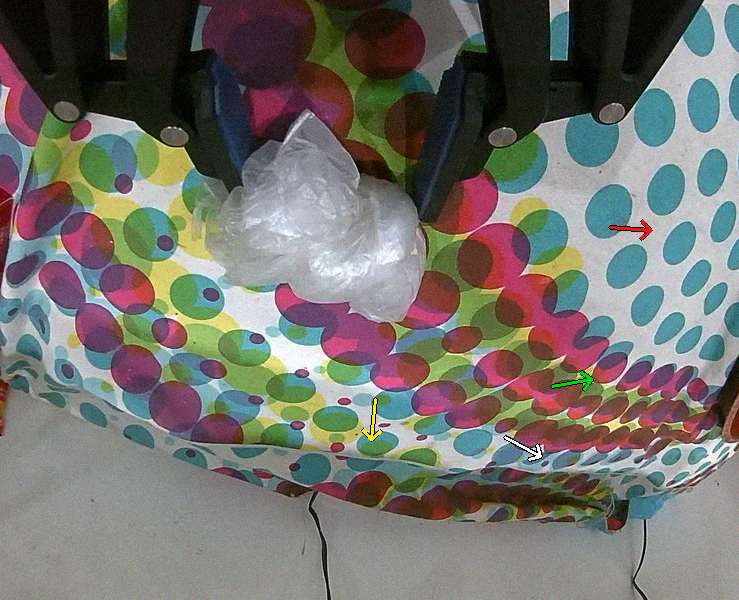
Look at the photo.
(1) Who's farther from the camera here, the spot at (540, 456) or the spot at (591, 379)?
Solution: The spot at (540, 456)
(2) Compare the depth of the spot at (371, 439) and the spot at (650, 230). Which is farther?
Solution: The spot at (371, 439)
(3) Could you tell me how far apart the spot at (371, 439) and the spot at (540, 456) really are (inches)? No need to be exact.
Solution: 5 inches
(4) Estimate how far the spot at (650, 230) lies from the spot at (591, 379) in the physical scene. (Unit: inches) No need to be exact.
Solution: 4 inches
